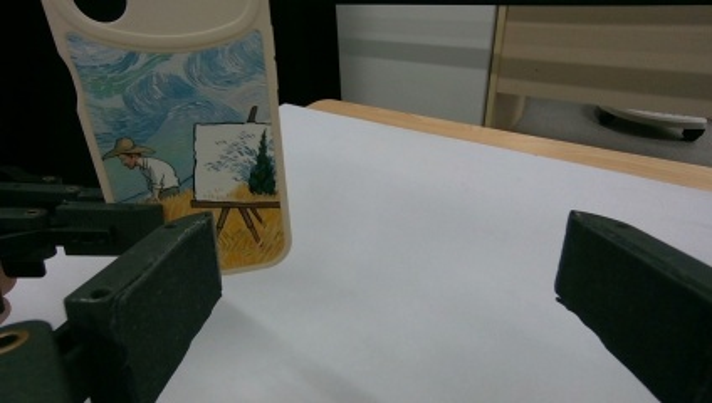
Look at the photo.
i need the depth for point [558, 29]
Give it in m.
Around 1.224 m.
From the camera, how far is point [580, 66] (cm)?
Around 124.5 cm.
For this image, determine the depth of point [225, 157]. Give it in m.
Around 0.162 m.
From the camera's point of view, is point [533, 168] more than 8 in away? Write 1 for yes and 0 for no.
1
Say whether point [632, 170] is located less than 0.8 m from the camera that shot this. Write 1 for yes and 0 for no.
1
